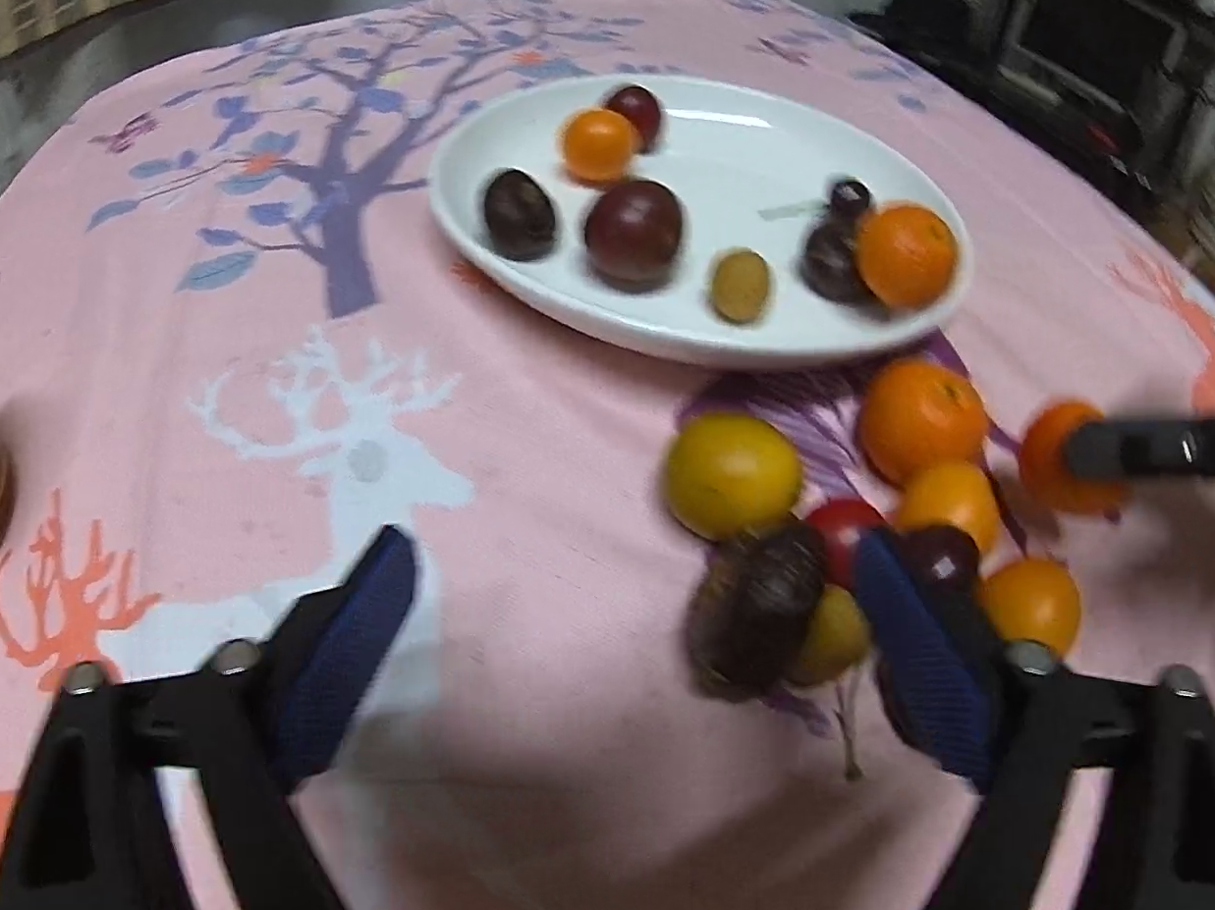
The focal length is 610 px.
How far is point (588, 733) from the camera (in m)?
0.13
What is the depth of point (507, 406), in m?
0.20
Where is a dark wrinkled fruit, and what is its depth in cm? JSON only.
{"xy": [519, 212], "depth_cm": 23.3}
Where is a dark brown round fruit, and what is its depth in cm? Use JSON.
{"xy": [633, 230], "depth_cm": 22.1}
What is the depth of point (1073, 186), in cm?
39.3
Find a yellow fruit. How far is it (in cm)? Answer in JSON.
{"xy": [731, 473], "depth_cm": 15.7}
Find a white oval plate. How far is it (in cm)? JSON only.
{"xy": [747, 163], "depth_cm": 33.7}
